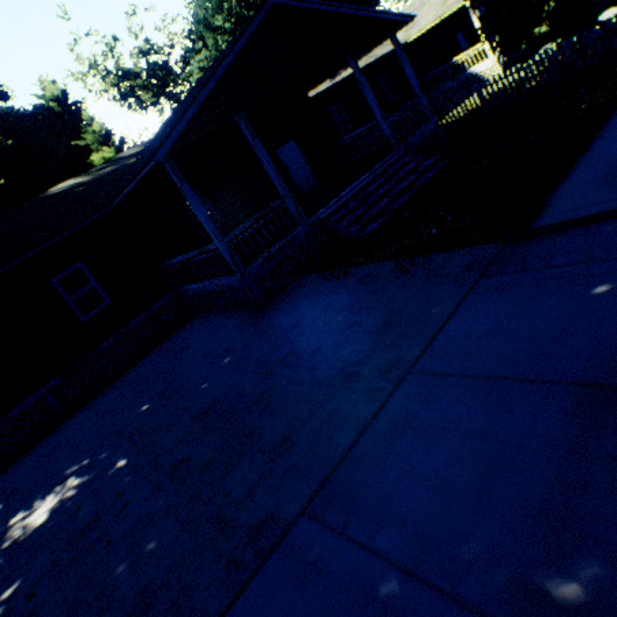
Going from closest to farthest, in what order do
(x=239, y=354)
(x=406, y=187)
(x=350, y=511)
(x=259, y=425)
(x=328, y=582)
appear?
1. (x=328, y=582)
2. (x=350, y=511)
3. (x=259, y=425)
4. (x=239, y=354)
5. (x=406, y=187)

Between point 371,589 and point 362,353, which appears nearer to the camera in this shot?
point 371,589

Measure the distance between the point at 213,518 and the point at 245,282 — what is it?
6.42 m

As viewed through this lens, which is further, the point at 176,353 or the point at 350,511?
the point at 176,353

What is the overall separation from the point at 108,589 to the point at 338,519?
3066 mm

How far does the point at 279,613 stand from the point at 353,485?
4.18ft

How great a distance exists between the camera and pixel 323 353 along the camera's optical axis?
7.42 m

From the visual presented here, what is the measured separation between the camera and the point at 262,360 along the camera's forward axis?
8.51m

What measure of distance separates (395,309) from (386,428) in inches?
106

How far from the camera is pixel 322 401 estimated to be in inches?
246

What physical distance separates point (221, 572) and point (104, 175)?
15534 millimetres

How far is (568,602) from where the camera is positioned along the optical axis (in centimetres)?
293

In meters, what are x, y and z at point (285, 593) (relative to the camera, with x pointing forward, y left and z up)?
(4.01, 0.23, -2.43)

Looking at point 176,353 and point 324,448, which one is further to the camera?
point 176,353

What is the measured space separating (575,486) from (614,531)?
1.23 ft

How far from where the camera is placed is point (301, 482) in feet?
16.7

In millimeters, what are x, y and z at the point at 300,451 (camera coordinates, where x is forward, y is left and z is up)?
(5564, 132, -1730)

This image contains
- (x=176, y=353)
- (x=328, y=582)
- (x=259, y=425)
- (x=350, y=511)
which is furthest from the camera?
(x=176, y=353)

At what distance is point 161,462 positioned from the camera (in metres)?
7.18

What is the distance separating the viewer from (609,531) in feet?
10.3

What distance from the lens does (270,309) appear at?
10.9m

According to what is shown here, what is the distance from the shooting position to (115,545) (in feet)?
19.4

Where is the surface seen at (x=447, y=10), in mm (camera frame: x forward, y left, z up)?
(23483, -7645, 16597)
